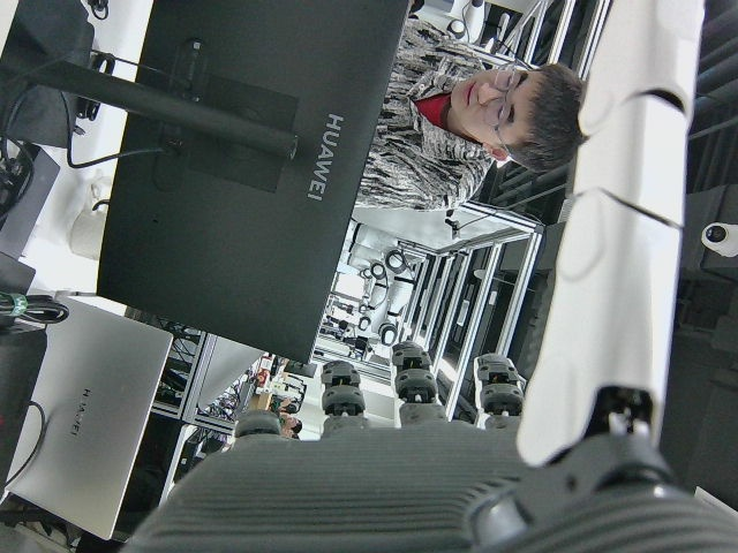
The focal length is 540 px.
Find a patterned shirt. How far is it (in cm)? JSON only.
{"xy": [423, 167], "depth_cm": 130.4}
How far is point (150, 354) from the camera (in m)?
0.789
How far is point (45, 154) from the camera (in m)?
0.684
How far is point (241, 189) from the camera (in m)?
0.680
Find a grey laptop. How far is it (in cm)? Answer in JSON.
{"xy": [104, 362], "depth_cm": 80.8}
